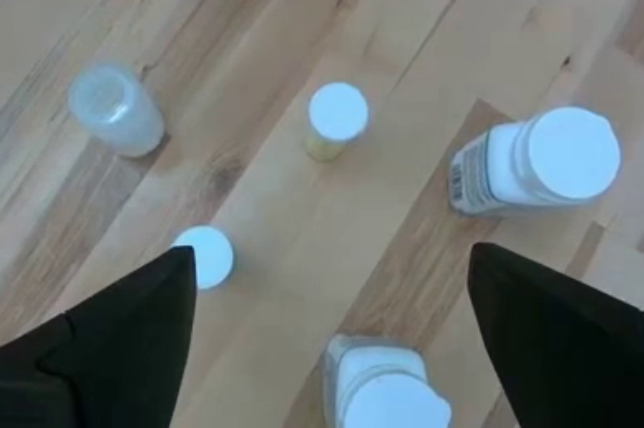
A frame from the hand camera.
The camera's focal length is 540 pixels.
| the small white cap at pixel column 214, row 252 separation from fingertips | 4.9in. |
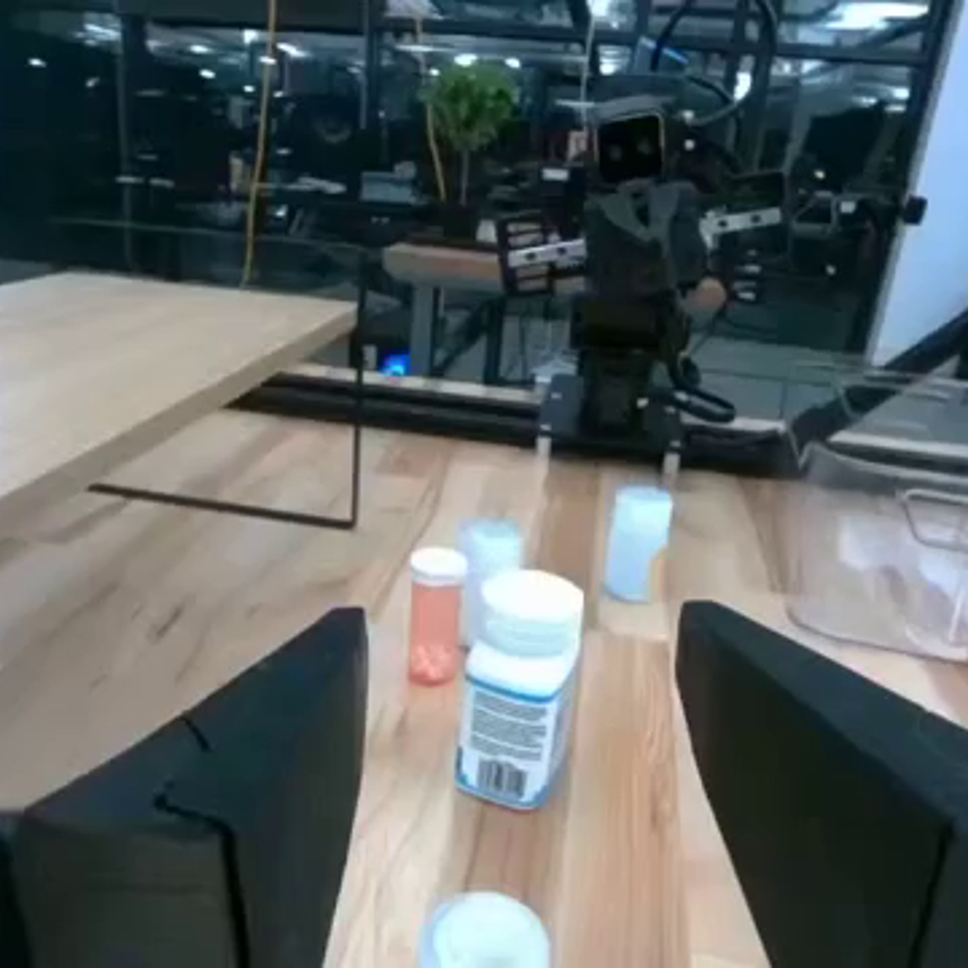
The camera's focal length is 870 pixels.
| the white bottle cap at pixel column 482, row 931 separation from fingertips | 5.3in. |
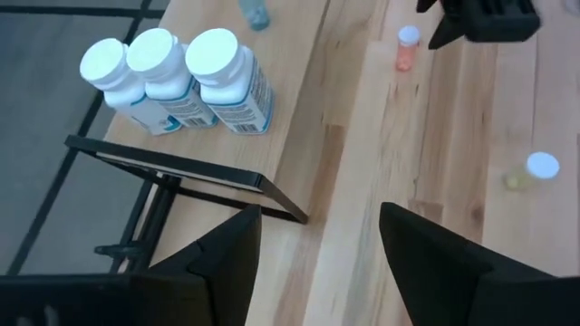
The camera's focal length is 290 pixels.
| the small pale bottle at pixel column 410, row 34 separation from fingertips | 13.5in. |
